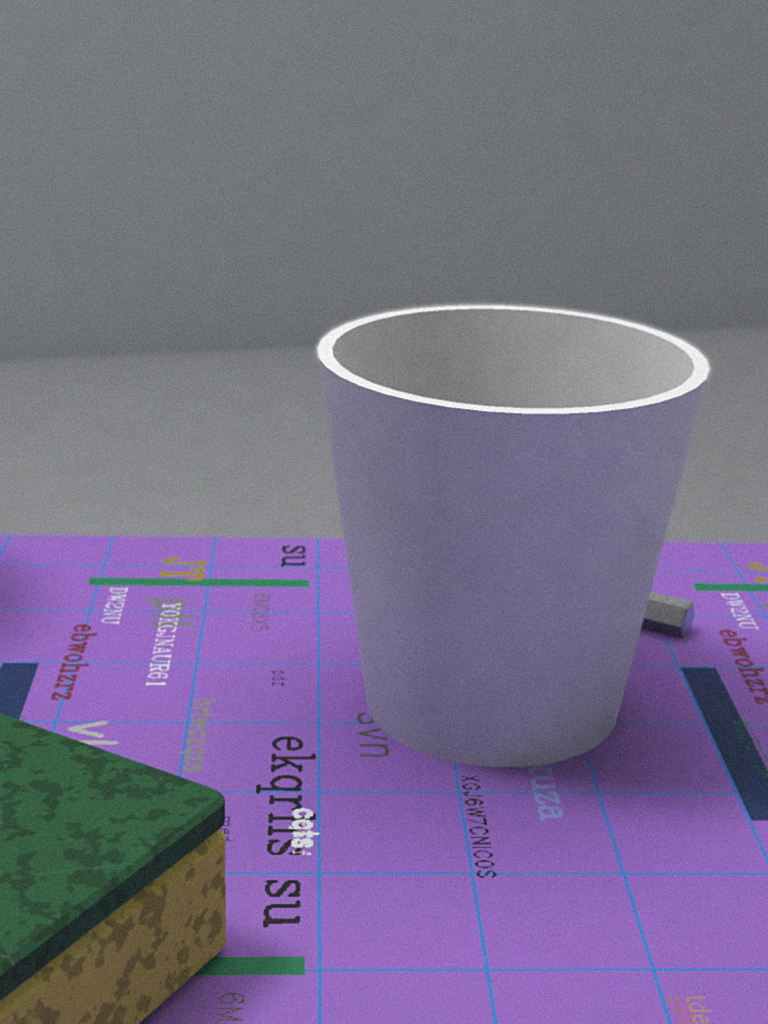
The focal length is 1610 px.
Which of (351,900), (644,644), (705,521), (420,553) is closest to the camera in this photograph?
(351,900)

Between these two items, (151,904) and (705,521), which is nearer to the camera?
(151,904)

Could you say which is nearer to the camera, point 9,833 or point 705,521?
point 9,833

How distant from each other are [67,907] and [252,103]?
2.773 meters

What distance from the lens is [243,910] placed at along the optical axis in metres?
0.285

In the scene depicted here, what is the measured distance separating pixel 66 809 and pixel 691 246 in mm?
3081

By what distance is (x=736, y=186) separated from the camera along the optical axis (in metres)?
3.188

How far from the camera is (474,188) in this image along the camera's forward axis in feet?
10.005

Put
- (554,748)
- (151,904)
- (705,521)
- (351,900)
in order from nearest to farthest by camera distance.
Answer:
(151,904)
(351,900)
(554,748)
(705,521)

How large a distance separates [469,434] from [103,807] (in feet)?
0.312

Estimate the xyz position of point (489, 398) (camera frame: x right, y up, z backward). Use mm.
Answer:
(24, 26, -369)

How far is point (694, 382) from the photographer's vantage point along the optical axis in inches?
12.38

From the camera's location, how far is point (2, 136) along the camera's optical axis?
279.4cm

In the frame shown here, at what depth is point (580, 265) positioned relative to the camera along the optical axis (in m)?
3.163

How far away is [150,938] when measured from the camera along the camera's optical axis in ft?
0.824

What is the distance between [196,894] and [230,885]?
0.106ft

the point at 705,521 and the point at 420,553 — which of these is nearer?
the point at 420,553

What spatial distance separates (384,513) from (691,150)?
2.968 m

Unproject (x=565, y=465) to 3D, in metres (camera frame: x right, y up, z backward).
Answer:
(0.034, 0.009, -0.299)

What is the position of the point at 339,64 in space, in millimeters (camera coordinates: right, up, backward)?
(-80, 807, -2899)

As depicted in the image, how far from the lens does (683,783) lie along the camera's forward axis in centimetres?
33.0

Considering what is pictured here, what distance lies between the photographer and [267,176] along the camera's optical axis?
9.643 ft

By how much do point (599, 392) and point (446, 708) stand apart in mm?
82
